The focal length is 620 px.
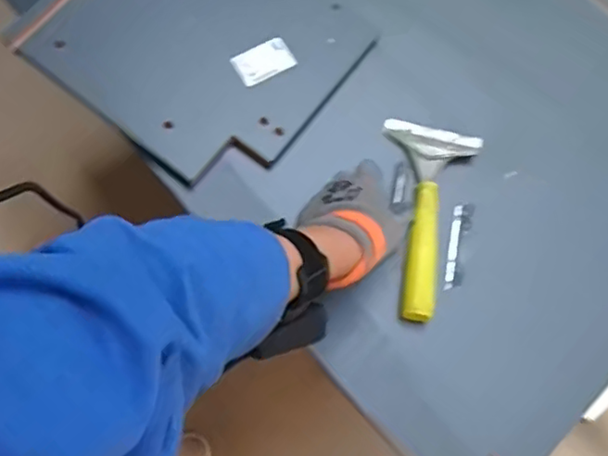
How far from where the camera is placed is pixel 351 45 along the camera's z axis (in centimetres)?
70.6

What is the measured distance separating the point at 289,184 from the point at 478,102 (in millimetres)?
244

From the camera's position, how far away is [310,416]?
4.264 ft

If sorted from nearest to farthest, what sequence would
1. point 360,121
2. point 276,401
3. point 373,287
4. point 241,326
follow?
point 241,326, point 373,287, point 360,121, point 276,401

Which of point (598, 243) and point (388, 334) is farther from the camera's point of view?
point (598, 243)

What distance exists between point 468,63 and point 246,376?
0.775 metres

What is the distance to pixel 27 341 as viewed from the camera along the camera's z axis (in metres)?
0.253

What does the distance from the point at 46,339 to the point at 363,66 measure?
1.741ft

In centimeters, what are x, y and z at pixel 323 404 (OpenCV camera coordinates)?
(3.6, 35.6, 130.7)

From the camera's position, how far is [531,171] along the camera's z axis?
2.400ft

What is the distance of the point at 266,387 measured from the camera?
1264 millimetres

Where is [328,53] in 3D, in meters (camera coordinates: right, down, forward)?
(0.028, -0.201, 0.701)

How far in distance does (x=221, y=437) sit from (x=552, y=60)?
91.5cm

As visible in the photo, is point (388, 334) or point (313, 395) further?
point (313, 395)

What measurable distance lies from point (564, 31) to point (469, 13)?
0.358 feet

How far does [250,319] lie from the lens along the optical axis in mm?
386

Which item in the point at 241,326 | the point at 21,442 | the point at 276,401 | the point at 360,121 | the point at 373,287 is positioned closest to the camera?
the point at 21,442

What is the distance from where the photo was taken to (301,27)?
27.81 inches

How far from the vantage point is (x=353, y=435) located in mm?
1321

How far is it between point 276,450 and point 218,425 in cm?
13.2

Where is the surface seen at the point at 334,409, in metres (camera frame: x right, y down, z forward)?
(0.058, 0.367, 1.312)

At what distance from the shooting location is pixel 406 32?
704 millimetres

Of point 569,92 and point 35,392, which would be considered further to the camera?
point 569,92
